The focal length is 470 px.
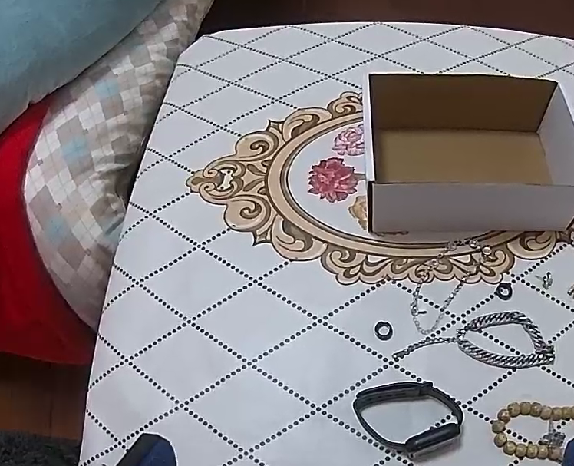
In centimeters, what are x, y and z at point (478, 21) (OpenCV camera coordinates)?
(52.3, -63.7, 119.4)

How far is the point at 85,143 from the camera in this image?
0.473 metres

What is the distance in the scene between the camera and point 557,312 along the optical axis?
0.325 metres

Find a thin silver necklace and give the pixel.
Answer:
[442,285]

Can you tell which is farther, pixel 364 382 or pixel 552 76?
pixel 552 76

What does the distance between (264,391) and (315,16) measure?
47.29 inches

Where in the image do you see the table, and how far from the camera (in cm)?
(239, 393), 33.6 cm

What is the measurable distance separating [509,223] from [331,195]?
15.4 cm

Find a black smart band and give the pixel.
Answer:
(407, 418)

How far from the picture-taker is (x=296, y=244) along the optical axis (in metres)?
0.391

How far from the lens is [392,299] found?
0.355 meters

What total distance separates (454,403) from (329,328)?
0.109 meters

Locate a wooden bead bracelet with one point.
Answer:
(546,430)

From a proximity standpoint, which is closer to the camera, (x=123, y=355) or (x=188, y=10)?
(x=123, y=355)

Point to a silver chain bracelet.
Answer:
(505,342)

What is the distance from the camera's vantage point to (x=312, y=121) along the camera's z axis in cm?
45.8

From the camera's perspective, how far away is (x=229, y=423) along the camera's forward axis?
32.6 cm

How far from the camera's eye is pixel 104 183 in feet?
1.564

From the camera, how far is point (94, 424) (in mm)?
341

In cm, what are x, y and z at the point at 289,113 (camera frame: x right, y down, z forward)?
(0.0, -12.1, 46.9)

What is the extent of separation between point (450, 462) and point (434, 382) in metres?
0.060

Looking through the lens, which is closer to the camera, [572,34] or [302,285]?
[302,285]

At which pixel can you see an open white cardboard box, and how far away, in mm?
[482,197], 328 mm
